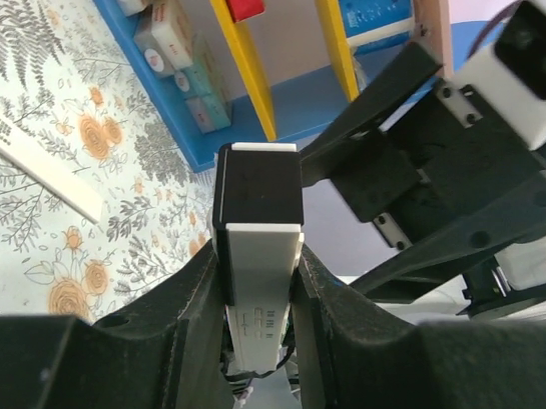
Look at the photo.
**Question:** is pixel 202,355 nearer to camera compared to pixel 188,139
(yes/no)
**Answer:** Yes

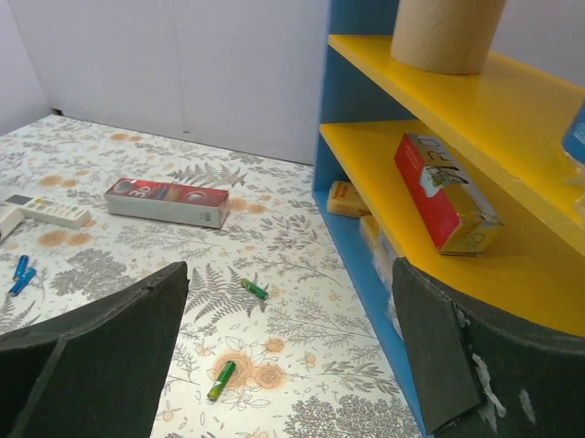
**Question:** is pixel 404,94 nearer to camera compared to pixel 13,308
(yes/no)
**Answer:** Yes

